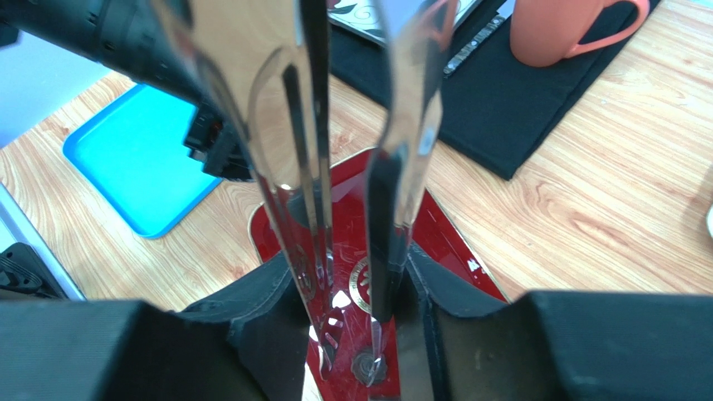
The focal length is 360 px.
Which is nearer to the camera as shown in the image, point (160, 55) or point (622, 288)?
point (160, 55)

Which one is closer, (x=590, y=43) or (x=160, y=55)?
(x=160, y=55)

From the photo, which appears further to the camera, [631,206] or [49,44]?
[49,44]

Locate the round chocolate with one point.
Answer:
[368, 366]

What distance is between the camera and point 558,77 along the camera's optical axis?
1.280 feet

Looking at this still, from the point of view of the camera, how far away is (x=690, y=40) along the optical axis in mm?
407

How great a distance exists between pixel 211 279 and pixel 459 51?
367 mm

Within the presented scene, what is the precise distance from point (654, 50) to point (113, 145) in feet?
2.077

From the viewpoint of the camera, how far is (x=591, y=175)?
0.349m

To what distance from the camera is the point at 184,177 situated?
0.388 m

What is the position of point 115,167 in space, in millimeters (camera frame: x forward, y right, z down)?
(403, -268, -36)

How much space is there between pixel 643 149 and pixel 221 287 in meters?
0.434

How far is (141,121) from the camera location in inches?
16.90

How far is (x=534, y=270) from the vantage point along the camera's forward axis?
315mm

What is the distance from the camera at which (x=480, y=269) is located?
1.045 feet

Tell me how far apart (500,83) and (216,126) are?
314 millimetres

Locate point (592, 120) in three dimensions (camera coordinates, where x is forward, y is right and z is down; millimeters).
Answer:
(375, 253, -83)

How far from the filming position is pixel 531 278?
12.31 inches
